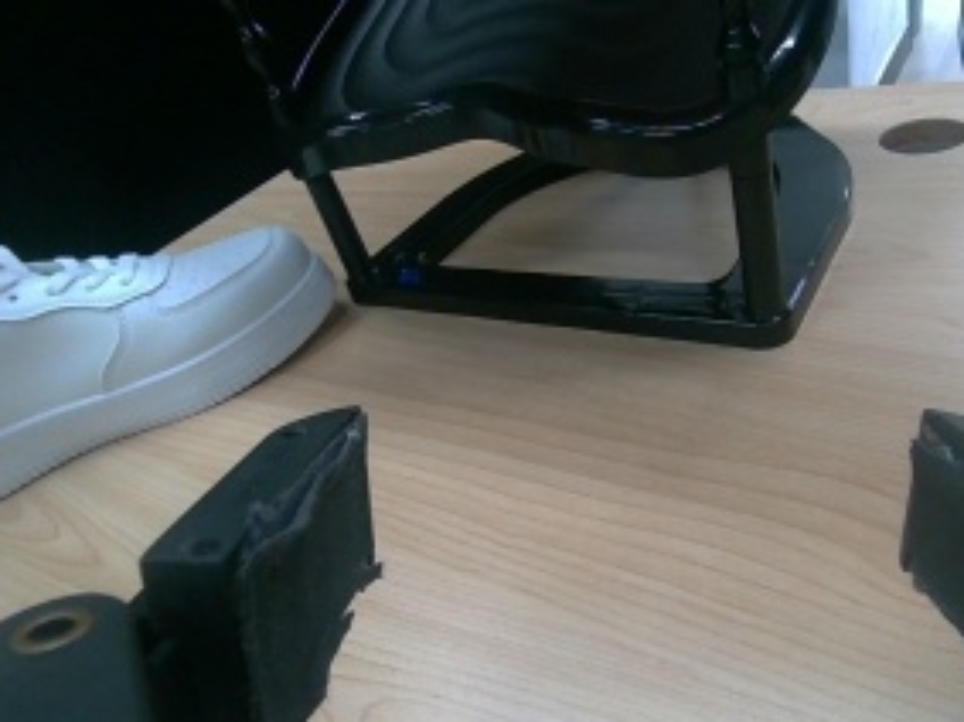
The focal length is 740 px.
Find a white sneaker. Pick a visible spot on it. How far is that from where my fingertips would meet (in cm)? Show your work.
Where the fingertips would meet: pixel (632, 451), depth ≈ 11.2 cm
White sneaker: pixel (25, 362), depth ≈ 35.0 cm
Forward = object depth - fingertip depth = 35.0 - 11.2 = 23.8 cm
Right of the fingertips ≈ -27.0 cm
Down from the fingertips ≈ -2.8 cm
Distance = √(forward² + right² + down²) = √(23.8² + (-27.0)² + (-2.8)²) = 36.1 cm
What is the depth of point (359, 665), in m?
0.248
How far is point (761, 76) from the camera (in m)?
0.257
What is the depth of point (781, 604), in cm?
22.6
